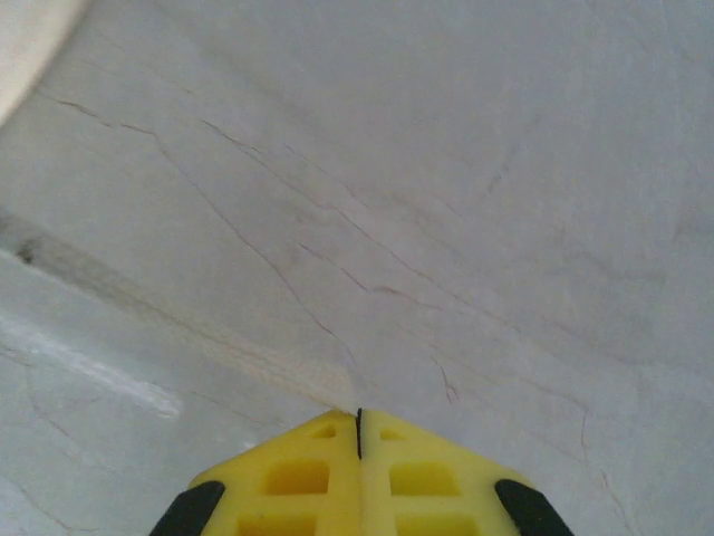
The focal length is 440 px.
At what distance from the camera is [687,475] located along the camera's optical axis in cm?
21.0

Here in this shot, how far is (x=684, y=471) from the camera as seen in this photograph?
20.9 cm

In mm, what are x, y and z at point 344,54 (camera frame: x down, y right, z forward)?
(-72, -3, 146)

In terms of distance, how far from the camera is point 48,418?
0.148m

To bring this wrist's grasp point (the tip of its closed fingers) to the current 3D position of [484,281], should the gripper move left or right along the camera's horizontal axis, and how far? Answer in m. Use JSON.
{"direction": "right", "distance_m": 0.050}

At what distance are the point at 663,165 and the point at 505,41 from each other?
3.34 inches

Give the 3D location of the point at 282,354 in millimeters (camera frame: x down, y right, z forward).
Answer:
(31, -25, 160)

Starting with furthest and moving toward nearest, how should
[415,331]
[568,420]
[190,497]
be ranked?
1. [568,420]
2. [415,331]
3. [190,497]

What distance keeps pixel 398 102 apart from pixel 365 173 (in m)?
0.027

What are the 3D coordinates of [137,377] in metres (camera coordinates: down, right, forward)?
(0.038, -0.074, 0.151)

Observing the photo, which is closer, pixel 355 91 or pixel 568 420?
pixel 355 91

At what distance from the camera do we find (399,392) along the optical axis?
172mm

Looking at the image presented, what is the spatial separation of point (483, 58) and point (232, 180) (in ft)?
0.323

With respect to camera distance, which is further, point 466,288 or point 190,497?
point 466,288

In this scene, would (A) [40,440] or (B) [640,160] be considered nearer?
(A) [40,440]

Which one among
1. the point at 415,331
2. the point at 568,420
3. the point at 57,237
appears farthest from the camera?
the point at 568,420

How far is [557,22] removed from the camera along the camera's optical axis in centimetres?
15.9

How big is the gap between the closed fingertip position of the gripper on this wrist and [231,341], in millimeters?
77

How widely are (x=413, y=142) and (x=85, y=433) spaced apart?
15.4cm

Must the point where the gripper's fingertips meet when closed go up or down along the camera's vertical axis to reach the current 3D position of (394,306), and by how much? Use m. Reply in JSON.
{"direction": "up", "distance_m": 0.021}

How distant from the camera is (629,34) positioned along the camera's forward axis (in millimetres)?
165

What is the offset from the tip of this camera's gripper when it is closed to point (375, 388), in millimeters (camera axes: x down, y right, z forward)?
(11, 8, 77)

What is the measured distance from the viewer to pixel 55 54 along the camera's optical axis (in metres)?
0.130

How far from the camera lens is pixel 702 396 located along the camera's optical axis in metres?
0.203

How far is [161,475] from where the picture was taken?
159 millimetres

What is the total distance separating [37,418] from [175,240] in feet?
0.251

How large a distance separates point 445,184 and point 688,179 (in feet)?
0.356
